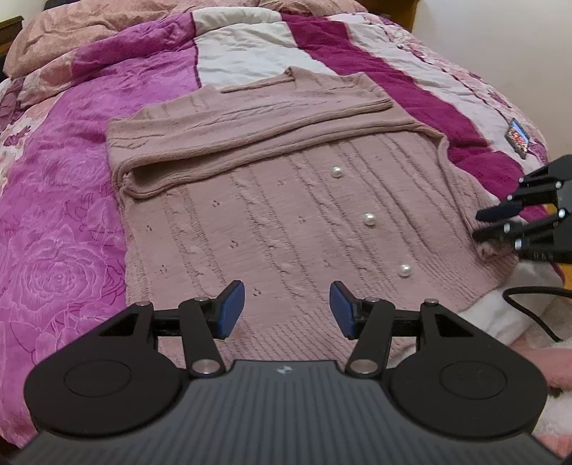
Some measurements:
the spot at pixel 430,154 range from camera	327 millimetres
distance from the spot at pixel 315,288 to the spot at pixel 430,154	258 millimetres
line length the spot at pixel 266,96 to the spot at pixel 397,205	279 millimetres
